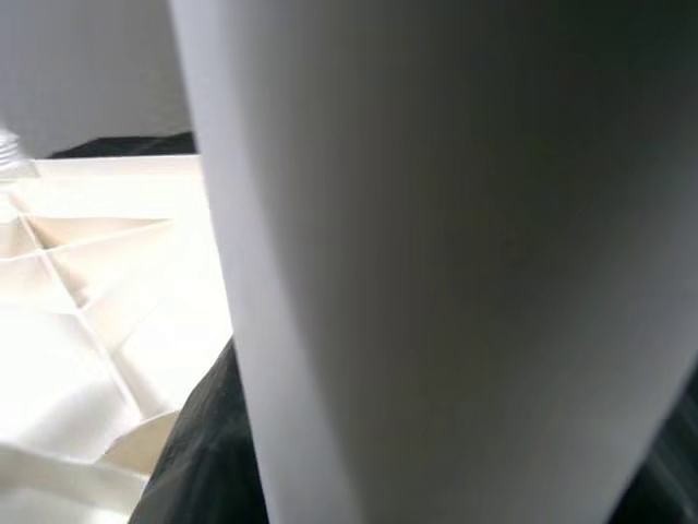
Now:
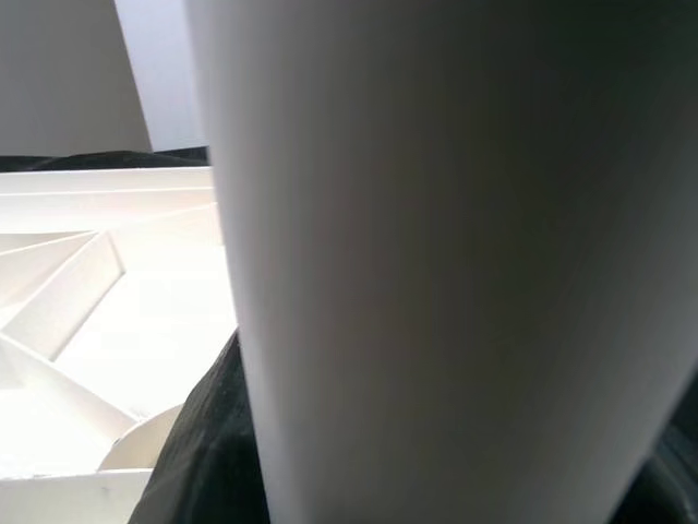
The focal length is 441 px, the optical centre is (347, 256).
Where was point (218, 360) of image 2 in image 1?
on the gripper
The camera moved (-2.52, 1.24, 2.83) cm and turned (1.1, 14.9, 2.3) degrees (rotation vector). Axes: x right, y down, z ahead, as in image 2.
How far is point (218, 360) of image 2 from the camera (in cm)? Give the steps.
Match in image 1: it moves with the camera, so can't triangulate
Estimated depth ≈ 8.4 cm
